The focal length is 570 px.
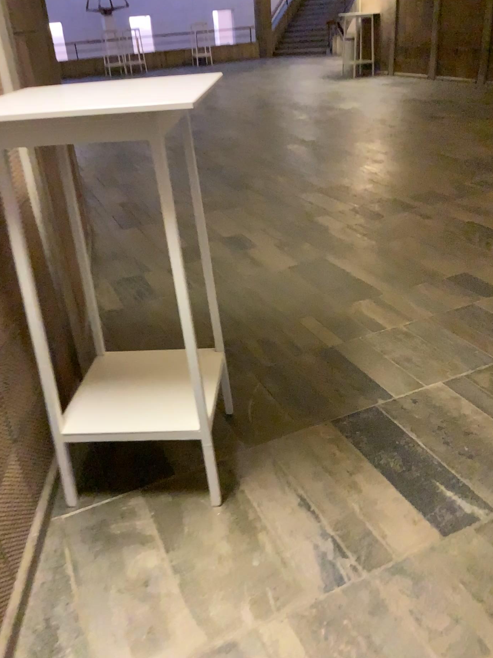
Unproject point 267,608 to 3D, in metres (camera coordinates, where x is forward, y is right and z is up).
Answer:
(1.45, 0.05, -0.70)

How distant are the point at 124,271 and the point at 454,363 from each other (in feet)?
6.41

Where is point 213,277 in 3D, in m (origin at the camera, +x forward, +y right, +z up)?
(3.26, -0.19, 0.30)

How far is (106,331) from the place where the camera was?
2.78m

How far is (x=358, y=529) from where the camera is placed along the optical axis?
5.38 feet

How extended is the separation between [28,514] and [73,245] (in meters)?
0.84

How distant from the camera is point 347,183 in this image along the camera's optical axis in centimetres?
465

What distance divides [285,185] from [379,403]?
291cm

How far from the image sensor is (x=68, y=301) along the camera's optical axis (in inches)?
82.6

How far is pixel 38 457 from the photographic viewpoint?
1.81 m

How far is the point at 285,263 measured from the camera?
11.0ft

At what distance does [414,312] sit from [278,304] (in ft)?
2.20

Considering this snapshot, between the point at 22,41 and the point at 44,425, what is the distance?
63.8 inches

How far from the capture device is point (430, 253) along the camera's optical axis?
133 inches

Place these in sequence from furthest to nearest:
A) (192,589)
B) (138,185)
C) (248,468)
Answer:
(138,185) → (248,468) → (192,589)

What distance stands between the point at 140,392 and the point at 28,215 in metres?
0.79

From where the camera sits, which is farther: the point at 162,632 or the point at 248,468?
the point at 248,468

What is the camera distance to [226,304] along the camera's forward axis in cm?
295

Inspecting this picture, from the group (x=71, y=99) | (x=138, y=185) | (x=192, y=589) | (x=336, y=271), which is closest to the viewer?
(x=71, y=99)

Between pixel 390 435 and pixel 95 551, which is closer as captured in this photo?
pixel 95 551

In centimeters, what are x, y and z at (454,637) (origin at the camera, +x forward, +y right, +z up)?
(135, 49, -72)

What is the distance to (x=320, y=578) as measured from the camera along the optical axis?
1509 millimetres

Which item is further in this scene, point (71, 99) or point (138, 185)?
point (138, 185)
